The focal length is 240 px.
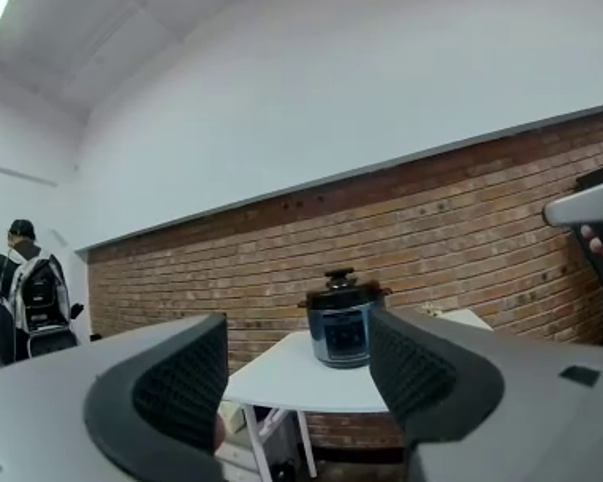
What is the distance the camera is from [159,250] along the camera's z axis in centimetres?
161.1

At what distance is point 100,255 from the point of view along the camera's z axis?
2.00 metres

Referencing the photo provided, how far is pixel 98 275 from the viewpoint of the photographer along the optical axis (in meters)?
2.00

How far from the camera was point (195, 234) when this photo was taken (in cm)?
147.0

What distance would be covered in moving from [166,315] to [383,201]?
5.132 ft

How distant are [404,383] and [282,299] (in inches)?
46.29

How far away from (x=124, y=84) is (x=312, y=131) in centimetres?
243.1

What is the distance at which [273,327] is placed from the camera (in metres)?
1.23

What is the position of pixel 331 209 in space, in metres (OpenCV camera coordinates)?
(0.144, -0.149, 1.138)

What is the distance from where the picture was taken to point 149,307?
5.360 feet

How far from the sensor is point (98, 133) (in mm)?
1970

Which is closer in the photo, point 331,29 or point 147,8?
point 331,29

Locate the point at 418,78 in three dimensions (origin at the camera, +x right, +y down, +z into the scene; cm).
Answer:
(53.0, -70.0, 84.3)

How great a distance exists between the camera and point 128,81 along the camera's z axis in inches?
71.85

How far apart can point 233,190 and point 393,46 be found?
109.3 cm

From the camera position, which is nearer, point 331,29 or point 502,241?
point 502,241

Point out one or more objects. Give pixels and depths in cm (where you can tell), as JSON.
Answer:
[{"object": "cooker", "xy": [339, 327], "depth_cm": 65.9}, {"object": "backpack", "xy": [35, 294]}]

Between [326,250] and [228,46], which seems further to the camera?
[228,46]
